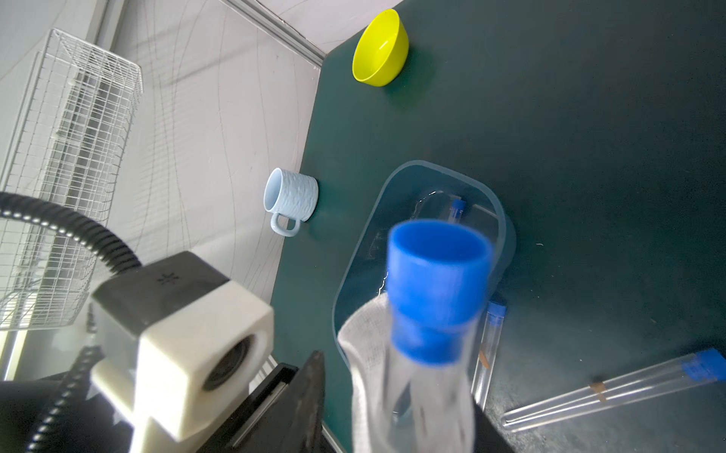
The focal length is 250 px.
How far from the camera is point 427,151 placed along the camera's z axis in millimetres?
374

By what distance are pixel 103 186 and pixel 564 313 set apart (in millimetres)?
697

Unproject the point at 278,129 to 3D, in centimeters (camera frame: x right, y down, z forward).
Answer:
(-23.6, -22.2, 65.3)

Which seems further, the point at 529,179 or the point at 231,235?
the point at 231,235

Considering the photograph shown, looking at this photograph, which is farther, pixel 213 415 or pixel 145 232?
pixel 145 232

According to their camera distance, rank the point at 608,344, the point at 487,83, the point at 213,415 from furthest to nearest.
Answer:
the point at 487,83 > the point at 608,344 > the point at 213,415

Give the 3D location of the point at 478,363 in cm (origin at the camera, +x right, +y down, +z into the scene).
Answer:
(11.1, 13.5, 26.0)

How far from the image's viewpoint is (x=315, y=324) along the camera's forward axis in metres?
0.482

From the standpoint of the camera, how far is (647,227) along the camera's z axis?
0.197 m

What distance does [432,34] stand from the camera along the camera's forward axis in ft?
1.365

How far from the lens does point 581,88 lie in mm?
248

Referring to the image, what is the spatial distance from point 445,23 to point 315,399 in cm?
48.9

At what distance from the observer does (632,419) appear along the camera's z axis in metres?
0.182

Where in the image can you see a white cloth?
(365, 353)

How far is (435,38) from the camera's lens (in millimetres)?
408

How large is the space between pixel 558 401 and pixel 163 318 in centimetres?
28.2

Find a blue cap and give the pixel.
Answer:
(438, 281)

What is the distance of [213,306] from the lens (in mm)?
84

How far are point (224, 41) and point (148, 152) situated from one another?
0.915 feet

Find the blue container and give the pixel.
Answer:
[499, 220]
